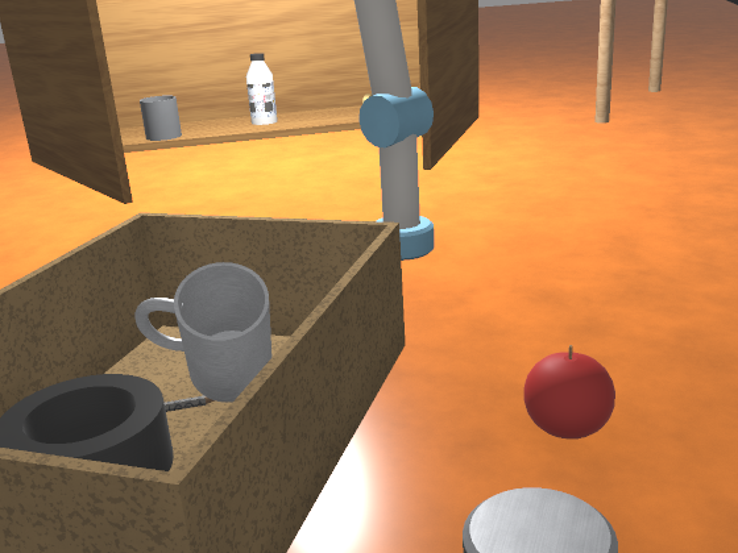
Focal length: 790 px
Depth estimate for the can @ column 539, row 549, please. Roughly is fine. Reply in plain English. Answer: 43 centimeters or so.
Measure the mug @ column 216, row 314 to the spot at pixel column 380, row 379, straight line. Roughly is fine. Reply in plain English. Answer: My estimate is 15 centimeters.
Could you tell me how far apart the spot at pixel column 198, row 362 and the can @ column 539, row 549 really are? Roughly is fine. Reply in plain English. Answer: About 30 centimeters, straight-line.
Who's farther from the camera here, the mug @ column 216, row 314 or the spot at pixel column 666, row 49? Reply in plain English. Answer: The spot at pixel column 666, row 49 is further.
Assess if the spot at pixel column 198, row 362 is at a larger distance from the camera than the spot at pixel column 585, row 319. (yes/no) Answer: no
